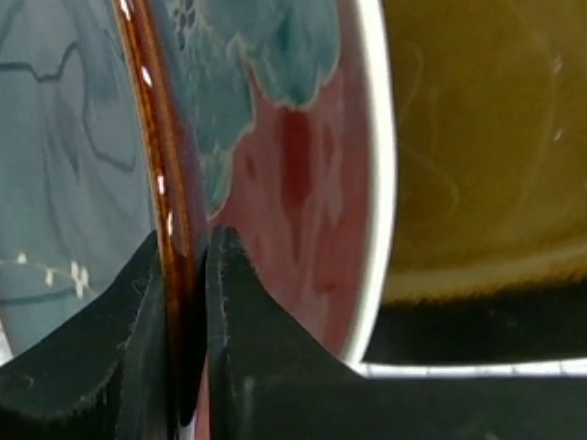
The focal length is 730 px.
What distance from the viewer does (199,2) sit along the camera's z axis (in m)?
0.220

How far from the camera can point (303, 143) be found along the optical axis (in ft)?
0.578

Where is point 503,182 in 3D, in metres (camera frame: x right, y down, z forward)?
(0.075, -0.014, 0.270)

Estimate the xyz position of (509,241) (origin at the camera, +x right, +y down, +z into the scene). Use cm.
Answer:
(7.6, 0.7, 27.0)

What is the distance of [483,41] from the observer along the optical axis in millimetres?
270

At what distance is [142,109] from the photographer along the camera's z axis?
11.4 centimetres

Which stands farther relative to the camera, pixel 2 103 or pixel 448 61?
pixel 448 61

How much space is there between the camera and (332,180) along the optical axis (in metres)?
0.165

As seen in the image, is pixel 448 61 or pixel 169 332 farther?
pixel 448 61

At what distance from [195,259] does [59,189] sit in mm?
100

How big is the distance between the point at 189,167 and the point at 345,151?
0.163 feet

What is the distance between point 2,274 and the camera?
0.249 metres

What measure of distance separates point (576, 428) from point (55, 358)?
0.062 meters

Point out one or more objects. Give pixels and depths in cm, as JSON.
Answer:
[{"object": "teal-grey plate", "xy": [24, 55], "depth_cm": 19.6}, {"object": "square black-rimmed yellow plate", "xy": [510, 110], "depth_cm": 26.4}]

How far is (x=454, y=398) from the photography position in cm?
3.5

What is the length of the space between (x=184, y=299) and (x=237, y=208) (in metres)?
0.101

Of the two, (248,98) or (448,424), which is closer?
(448,424)

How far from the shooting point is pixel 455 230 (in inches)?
11.46
